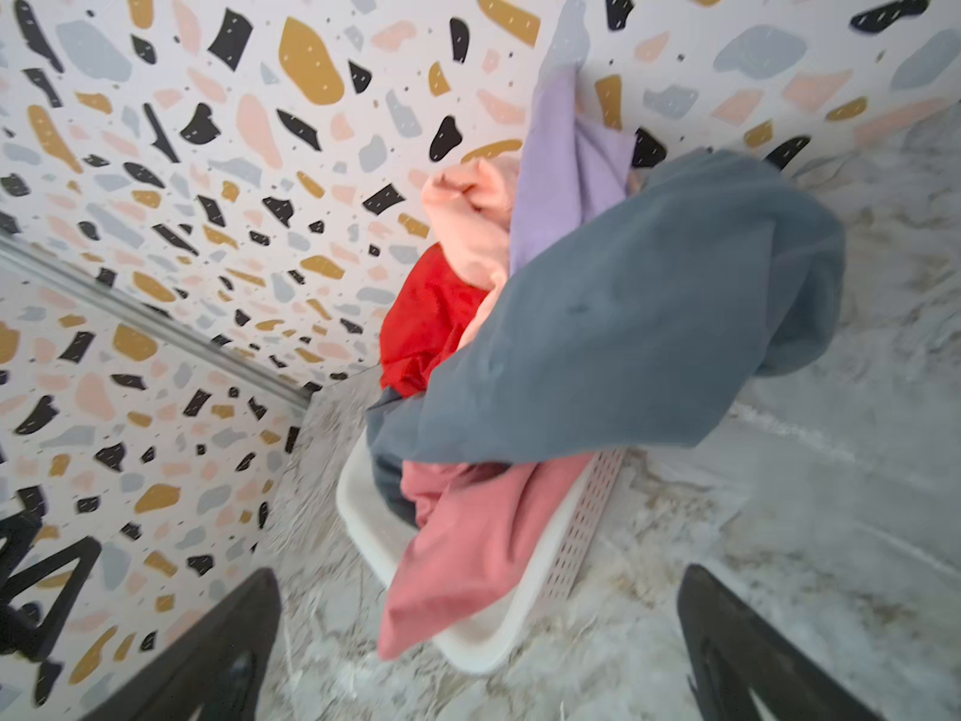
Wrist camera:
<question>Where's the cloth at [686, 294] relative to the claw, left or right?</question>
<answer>right</answer>
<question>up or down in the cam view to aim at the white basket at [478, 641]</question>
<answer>down</answer>
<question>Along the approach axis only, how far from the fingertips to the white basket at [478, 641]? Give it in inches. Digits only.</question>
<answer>3.2</answer>
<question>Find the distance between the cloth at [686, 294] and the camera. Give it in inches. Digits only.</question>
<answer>7.9</answer>
